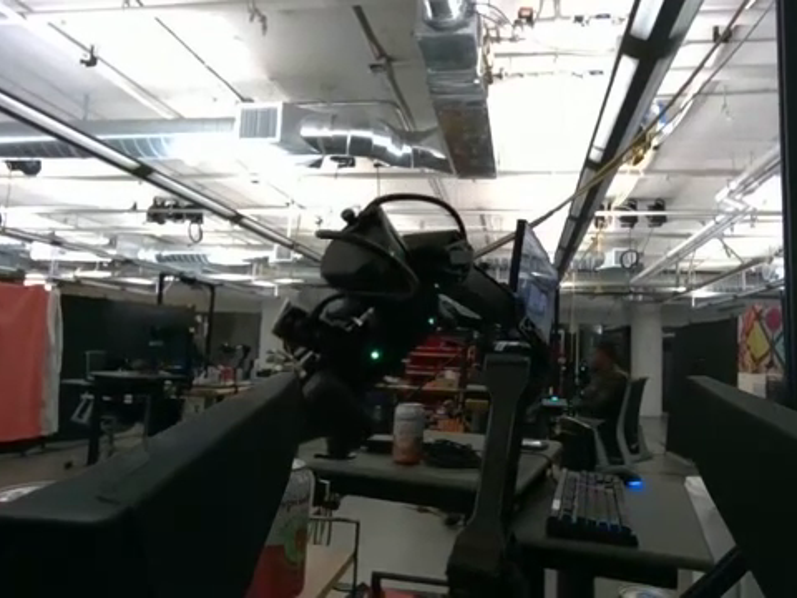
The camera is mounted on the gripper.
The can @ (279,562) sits 45 centimetres from the gripper's fingertips.
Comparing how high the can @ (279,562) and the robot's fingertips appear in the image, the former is lower.
